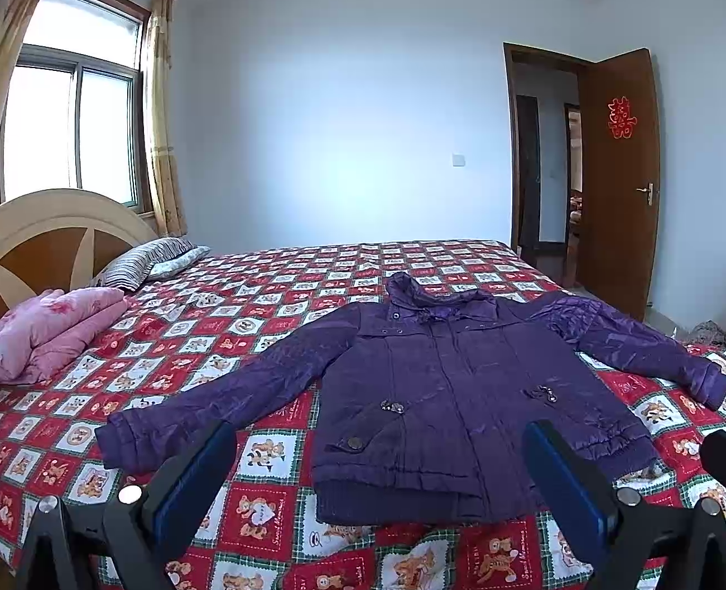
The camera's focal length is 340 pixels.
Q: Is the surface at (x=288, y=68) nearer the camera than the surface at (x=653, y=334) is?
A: no
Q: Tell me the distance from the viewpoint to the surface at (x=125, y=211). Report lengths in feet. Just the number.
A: 5.0
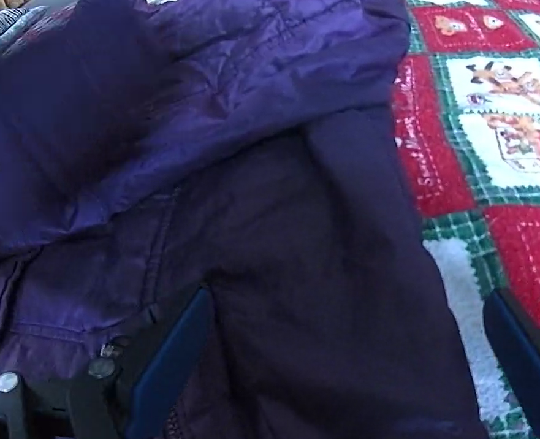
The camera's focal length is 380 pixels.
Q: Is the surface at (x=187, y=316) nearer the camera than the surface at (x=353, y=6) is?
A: yes
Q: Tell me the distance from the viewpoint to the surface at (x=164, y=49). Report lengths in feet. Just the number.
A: 0.7
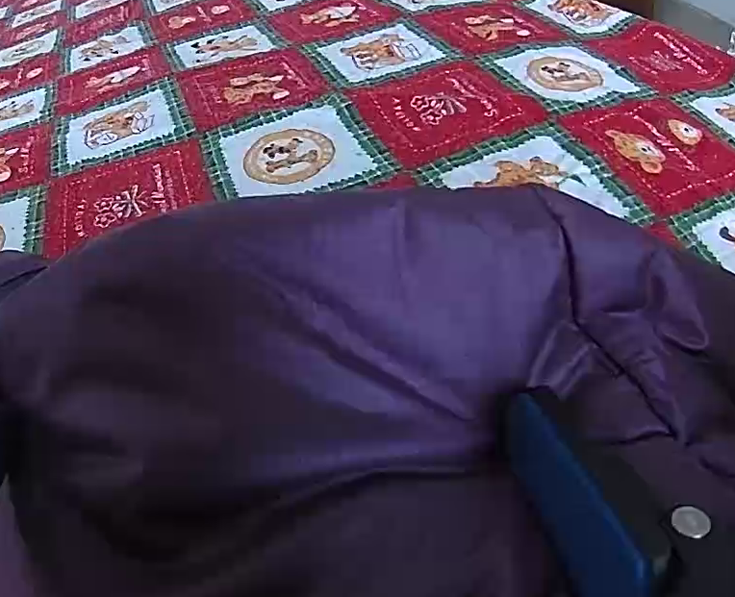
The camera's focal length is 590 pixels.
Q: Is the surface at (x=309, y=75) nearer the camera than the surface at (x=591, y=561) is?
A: no
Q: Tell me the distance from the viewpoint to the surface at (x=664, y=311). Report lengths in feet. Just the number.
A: 0.4
